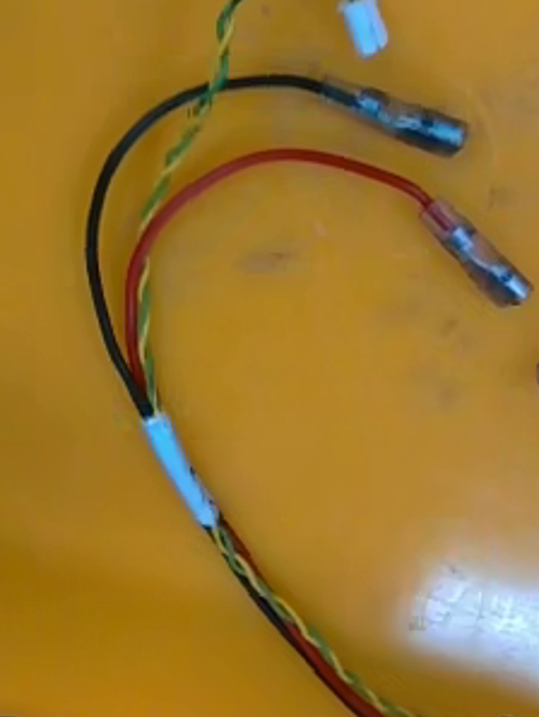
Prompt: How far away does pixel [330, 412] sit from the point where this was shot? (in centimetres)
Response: 16.8 centimetres

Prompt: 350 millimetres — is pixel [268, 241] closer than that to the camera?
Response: yes

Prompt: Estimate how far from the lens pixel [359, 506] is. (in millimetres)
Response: 176 millimetres

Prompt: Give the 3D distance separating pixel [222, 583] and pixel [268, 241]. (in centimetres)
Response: 6.9 centimetres

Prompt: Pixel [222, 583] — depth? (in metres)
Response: 0.184 metres

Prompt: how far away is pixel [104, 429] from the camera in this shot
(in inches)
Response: 6.7 inches

